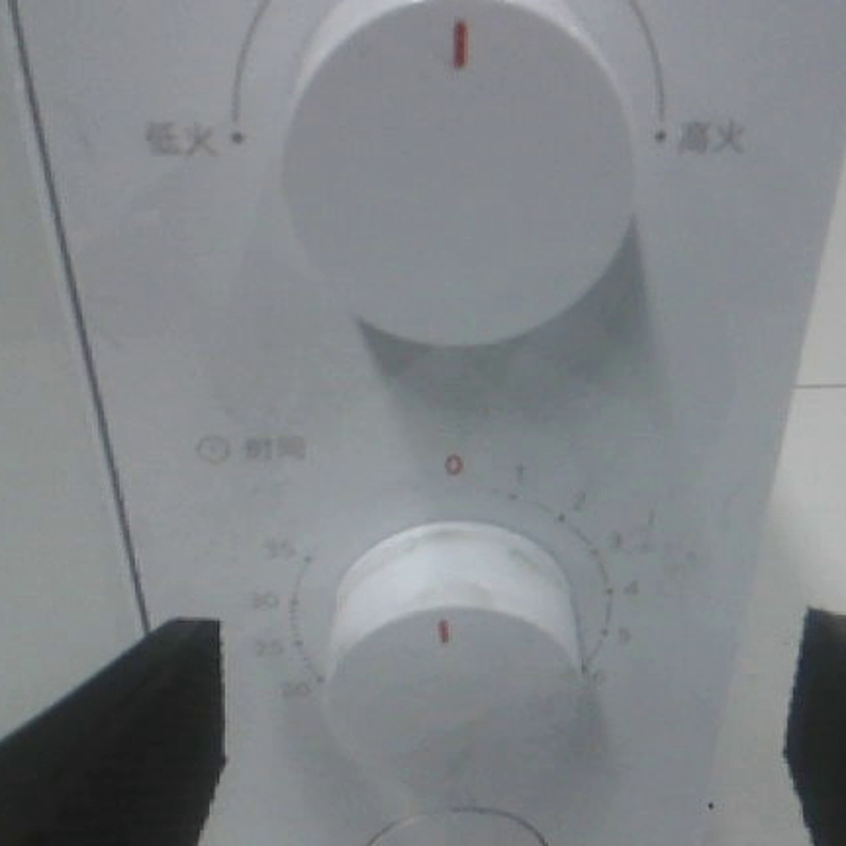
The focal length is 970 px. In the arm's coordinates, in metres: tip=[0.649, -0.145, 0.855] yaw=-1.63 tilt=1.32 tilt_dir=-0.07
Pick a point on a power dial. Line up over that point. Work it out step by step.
Power dial: pixel (459, 165)
Going straight down, the gripper lands: below the picture
Offset right in the picture ≈ -0.009 m
Offset up in the picture ≈ 0.014 m
Picture right, in the arm's axes = (cos(yaw), sin(yaw)) = (cos(-1.63), sin(-1.63)) = (-0.059, -0.998)
Picture up, in the arm's axes = (-sin(yaw), cos(yaw)) = (0.998, -0.059)
Move = offset right × picture right + offset up × picture up = -0.009 × (-0.059, -0.998) + 0.014 × (0.998, -0.059) = (0.015, 0.008) m
New position = tip + move = (0.649, -0.145) + (0.015, 0.008) = (0.664, -0.137) m
Length of the move = √(0.015² + 0.008²) = 0.017 m
Already lined up (within 0.02 m)? 0.017 < 0.02, so yes
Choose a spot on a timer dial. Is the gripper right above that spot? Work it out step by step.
Timer dial: pixel (451, 637)
Going straight down, the gripper lands: below the picture
Offset right in the picture ≈ -0.008 m
Offset up in the picture ≈ 0.010 m
Picture right, in the arm's axes = (cos(yaw), sin(yaw)) = (cos(-1.63), sin(-1.63)) = (-0.059, -0.998)
Picture up, in the arm's axes = (-sin(yaw), cos(yaw)) = (0.998, -0.059)
Move = offset right × picture right + offset up × picture up = -0.008 × (-0.059, -0.998) + 0.010 × (0.998, -0.059) = (0.010, 0.007) m
New position = tip + move = (0.649, -0.145) + (0.010, 0.007) = (0.659, -0.138) m
Length of the move = √(0.010² + 0.007²) = 0.012 m
Lined up (within 0.02 m)? 0.012 < 0.02, so yes
